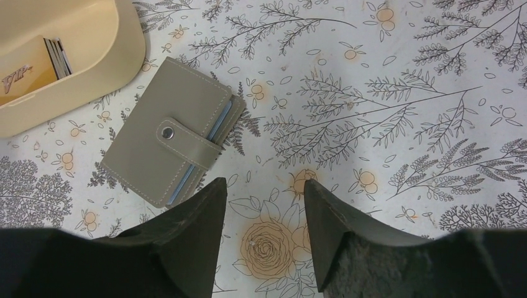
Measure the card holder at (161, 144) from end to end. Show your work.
True size ≈ 10.3 cm
Opposite edges: (137, 193), (209, 78)
Size in pixels = sqrt((209 - 137)^2 + (193 - 78)^2) = 136 px
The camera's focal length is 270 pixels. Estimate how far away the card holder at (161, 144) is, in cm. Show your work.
Depth = focal length * true size / size in pixels = 270 * 10.3 / 136 = 20.4 cm
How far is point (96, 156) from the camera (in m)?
0.235
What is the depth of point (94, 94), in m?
0.228
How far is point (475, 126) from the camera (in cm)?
18.6
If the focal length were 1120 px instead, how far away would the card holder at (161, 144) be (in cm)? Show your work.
Depth = focal length * true size / size in pixels = 1120 * 10.3 / 136 = 84.8 cm
